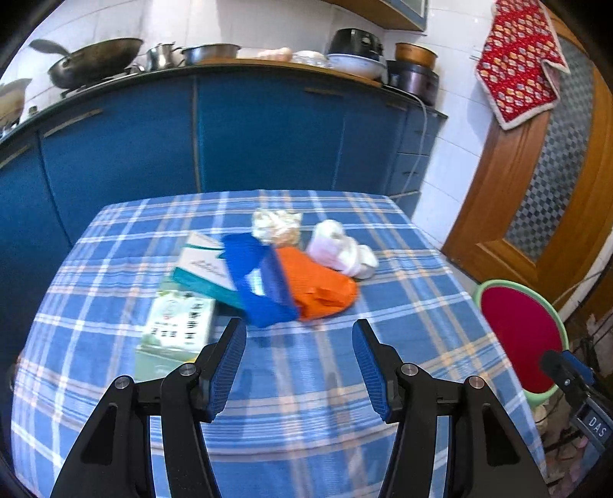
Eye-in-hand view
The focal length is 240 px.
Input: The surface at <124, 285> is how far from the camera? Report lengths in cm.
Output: Close to 21.1 cm.
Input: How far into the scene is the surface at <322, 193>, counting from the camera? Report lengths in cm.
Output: Looks like 41.3 cm.
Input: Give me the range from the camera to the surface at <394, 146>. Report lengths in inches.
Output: Depth: 35.1 in.
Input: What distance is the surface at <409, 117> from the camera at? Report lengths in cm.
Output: Its depth is about 82.1 cm.
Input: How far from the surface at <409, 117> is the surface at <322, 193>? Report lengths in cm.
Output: Around 79.0 cm.
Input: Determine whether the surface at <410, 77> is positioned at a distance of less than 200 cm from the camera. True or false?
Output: true
